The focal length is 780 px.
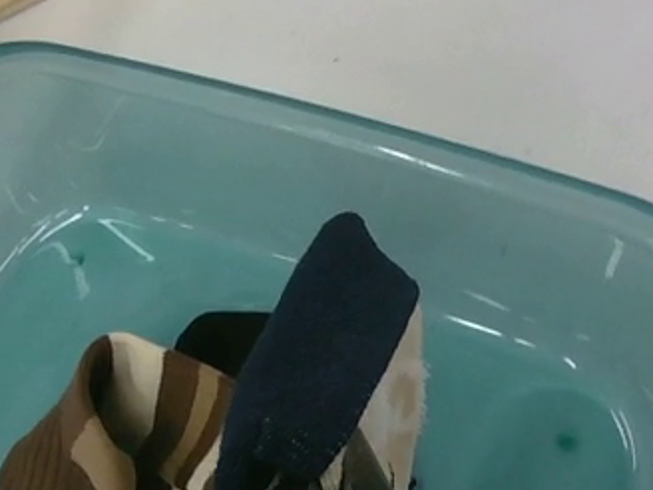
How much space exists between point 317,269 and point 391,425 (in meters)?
0.033

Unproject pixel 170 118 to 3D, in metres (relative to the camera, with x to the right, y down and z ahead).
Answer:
(-0.059, -0.047, 0.301)

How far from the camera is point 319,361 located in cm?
12.3

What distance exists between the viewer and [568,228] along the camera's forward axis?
0.797 ft

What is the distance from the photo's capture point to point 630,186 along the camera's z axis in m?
0.327

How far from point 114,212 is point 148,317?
57 millimetres

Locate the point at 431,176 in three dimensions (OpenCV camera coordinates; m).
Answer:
(0.034, -0.022, 0.255)

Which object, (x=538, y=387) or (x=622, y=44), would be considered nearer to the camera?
(x=538, y=387)

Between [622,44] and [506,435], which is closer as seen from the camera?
[506,435]

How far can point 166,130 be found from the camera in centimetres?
30.9

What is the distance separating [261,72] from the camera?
0.396 meters

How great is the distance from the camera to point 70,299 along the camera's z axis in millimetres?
361

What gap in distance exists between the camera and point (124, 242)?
0.368 m

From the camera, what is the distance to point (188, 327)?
1.027ft

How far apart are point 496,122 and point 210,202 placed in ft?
0.433

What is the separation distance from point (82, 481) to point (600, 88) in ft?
0.896

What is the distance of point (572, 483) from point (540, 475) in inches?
0.46

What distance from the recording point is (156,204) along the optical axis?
360mm

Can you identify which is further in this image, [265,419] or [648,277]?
[648,277]

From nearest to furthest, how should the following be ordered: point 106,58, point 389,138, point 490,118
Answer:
point 389,138, point 106,58, point 490,118

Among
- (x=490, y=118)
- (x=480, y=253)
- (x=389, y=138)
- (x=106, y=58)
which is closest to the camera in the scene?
(x=389, y=138)

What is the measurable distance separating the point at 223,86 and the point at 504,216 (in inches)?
4.34

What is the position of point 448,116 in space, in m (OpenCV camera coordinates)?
(0.056, -0.058, 0.362)
